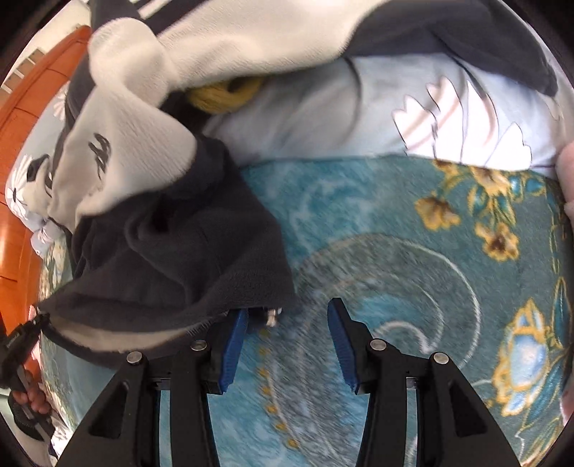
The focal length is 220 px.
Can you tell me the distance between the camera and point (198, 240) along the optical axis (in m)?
0.13

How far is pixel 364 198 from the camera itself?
0.14m

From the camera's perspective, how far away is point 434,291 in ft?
0.37

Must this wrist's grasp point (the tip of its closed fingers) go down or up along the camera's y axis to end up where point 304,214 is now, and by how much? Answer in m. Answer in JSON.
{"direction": "up", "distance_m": 0.059}

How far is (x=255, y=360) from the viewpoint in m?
0.14

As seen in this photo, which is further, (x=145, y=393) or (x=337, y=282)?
(x=337, y=282)

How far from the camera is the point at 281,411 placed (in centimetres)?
12.6

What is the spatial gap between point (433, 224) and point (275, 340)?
0.13 metres

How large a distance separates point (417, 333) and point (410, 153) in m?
0.12

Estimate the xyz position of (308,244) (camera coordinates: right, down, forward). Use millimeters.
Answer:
(14, -1, 148)

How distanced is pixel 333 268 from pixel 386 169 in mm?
78

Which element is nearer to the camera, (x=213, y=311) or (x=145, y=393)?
(x=145, y=393)

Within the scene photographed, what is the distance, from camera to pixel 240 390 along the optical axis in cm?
13.8

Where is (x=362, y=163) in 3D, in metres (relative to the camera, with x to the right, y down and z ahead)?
(0.054, -0.059, 0.144)

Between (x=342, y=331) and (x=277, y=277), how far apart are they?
0.05m

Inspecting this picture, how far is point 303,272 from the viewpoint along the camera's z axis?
144 mm

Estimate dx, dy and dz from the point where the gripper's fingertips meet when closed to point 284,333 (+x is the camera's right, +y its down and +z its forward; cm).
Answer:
(-0.3, 2.1, 1.0)

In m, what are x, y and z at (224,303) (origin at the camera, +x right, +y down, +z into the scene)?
(-0.033, 0.030, 0.111)

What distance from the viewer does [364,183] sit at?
0.463ft

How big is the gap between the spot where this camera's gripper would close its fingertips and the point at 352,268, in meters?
0.05

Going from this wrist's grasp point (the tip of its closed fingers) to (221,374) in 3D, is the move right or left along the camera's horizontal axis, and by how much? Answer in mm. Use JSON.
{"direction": "left", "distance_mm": 24}

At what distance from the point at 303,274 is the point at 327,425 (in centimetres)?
11.0

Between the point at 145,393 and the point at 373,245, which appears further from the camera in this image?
the point at 373,245

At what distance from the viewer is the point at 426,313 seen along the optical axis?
0.11 metres
